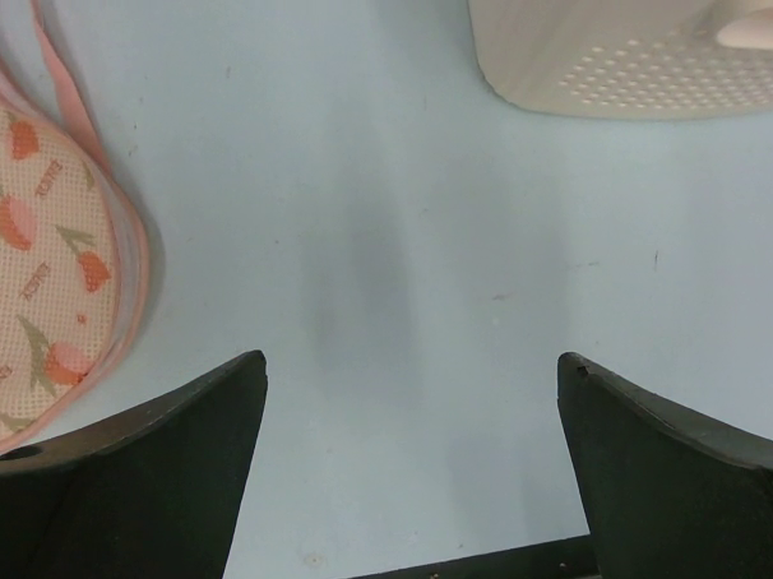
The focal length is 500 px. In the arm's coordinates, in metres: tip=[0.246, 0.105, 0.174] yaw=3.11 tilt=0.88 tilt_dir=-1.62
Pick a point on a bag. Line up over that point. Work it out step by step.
Bag: at (72, 232)
Where the gripper would land: (408, 334)
Gap right in the image ≈ -0.179 m
Gap up in the image ≈ 0.057 m
Image right, in the arm's axes = (cos(yaw), sin(yaw)) = (cos(3.11), sin(3.11)) = (-1.000, 0.032)
Image up, in the arm's axes = (-sin(yaw), cos(yaw)) = (-0.032, -1.000)
Move = gap right × image right + gap up × image up = -0.179 × (-1.000, 0.032) + 0.057 × (-0.032, -1.000) = (0.177, -0.063) m
Goal = tip + move = (0.246, 0.105) + (0.177, -0.063) = (0.423, 0.042) m
Length of the move = √(0.177² + (-0.063)²) = 0.188 m
Lined up before moving (within 0.02 m)? 0.188 ≥ 0.02, so no
